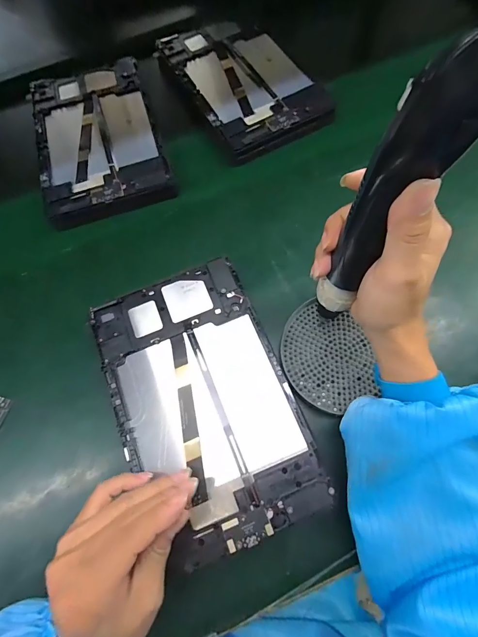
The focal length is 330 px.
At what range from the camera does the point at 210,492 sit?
0.892 ft

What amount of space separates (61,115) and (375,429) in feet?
1.713

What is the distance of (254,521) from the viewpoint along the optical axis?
260mm

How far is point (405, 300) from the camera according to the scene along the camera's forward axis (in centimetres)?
20.4

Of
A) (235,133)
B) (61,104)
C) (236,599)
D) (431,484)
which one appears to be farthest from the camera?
(61,104)

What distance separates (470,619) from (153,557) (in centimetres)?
20.6

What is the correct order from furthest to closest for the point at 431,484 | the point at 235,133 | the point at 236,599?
the point at 235,133
the point at 236,599
the point at 431,484

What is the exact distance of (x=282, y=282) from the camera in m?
0.349

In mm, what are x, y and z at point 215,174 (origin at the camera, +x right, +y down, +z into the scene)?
(-30, -179, 414)

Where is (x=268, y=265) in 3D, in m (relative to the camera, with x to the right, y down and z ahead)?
(0.032, -0.057, 0.358)

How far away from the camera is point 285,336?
1.074 feet

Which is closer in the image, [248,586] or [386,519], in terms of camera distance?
[386,519]

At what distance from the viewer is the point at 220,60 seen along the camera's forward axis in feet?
1.483

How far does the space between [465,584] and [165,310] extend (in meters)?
0.302

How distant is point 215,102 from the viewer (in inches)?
16.73

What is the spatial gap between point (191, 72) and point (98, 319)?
0.364m

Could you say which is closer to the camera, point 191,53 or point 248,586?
point 248,586

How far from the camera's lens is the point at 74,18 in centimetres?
80.0

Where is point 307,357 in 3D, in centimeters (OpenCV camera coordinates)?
(6.6, 3.8, 32.0)

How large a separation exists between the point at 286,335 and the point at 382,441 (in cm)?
13.1

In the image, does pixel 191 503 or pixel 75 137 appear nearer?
pixel 191 503

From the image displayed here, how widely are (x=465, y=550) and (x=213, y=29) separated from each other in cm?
64.8

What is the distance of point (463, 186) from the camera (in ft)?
1.394
